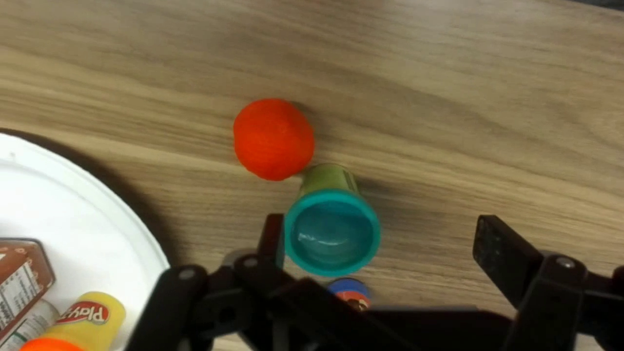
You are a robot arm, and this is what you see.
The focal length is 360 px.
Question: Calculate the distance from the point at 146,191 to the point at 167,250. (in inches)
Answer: I get 1.9 in.

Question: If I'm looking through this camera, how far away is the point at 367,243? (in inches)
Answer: Around 7.4 in.

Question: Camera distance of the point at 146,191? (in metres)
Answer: Somewhere near 0.236 m.

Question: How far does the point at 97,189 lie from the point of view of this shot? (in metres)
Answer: Estimated at 0.212 m.

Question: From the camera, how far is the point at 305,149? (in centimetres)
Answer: The camera is 18.5 cm from the point at 305,149.

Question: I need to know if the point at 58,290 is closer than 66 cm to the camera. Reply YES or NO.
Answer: YES

